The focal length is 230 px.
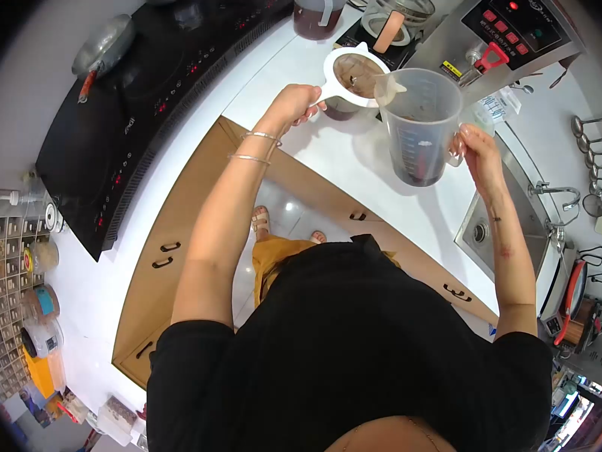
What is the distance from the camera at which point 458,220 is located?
52.4 cm

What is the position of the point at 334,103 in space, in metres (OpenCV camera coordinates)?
(0.065, -0.250, 0.420)

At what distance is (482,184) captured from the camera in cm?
25.2

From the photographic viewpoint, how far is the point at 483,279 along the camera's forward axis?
0.532 meters

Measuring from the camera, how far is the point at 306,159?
49.4 cm

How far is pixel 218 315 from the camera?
219mm

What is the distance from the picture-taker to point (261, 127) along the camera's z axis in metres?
0.287

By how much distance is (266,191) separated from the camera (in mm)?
1262

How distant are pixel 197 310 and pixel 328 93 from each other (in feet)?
1.194

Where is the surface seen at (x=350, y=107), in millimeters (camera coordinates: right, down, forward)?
(93, -233, 401)

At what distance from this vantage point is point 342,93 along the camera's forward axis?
33.9 cm

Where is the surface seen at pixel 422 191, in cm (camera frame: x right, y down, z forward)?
(30.1, -8.7, 51.2)

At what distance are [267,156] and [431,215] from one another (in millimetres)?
435

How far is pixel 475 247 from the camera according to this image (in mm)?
743
